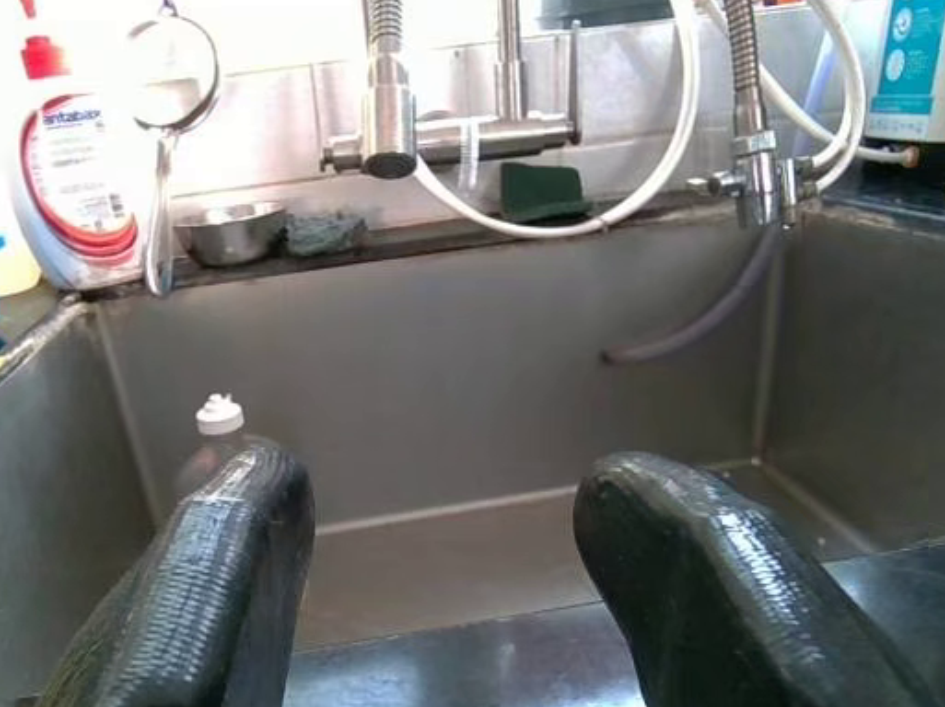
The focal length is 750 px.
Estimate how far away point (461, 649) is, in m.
0.131
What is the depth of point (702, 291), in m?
0.564
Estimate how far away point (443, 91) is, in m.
0.544
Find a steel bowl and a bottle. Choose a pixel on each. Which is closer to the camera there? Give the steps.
Steel bowl: pixel (236, 234), depth ≈ 51.3 cm
Bottle: pixel (220, 418), depth ≈ 45.5 cm
Compare the depths: 45.5 < 51.3
Closer to the camera: bottle
